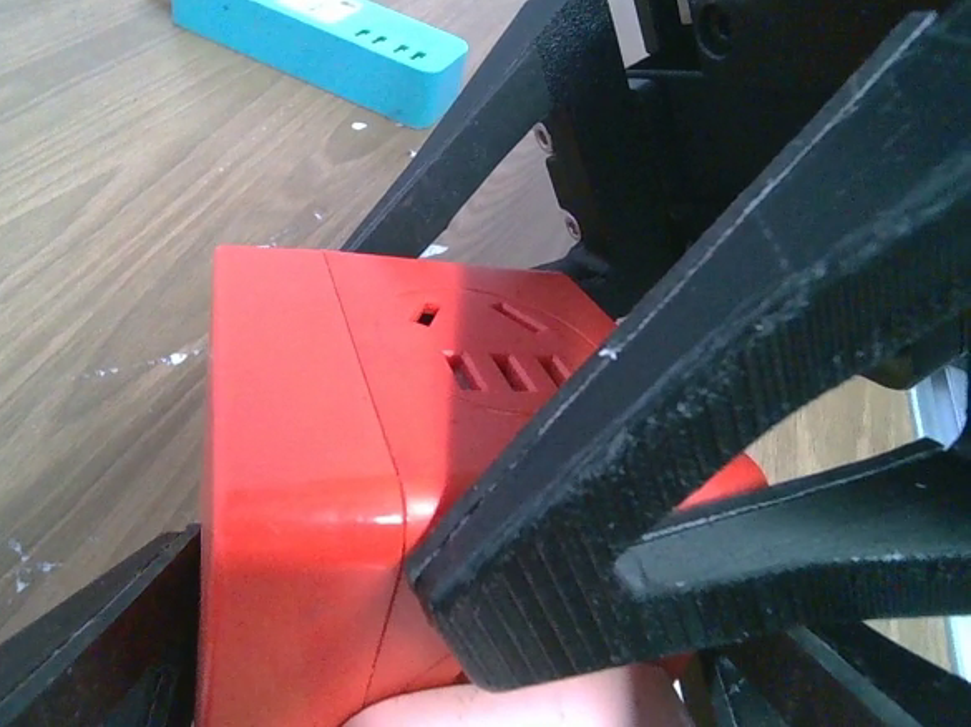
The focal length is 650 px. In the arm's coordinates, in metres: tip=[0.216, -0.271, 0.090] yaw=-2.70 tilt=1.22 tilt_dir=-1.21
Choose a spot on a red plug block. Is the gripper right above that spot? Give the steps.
Red plug block: pixel (375, 379)
Where the gripper would land: (442, 568)
Gap right in the picture ≈ -0.014 m
Gap up in the picture ≈ 0.008 m
Picture right, in the arm's axes = (cos(yaw), sin(yaw)) = (cos(-2.70), sin(-2.70)) = (-0.904, -0.427)
Picture up, in the arm's axes = (-sin(yaw), cos(yaw)) = (0.427, -0.904)
Move = gap right × picture right + gap up × picture up = -0.014 × (-0.904, -0.427) + 0.008 × (0.427, -0.904) = (0.016, -0.001) m
Goal = tip + move = (0.216, -0.271) + (0.016, -0.001) = (0.232, -0.272) m
Length of the move = √(0.016² + (-0.001)²) = 0.016 m
Lined up (within 0.02 m)? 0.016 < 0.02, so yes
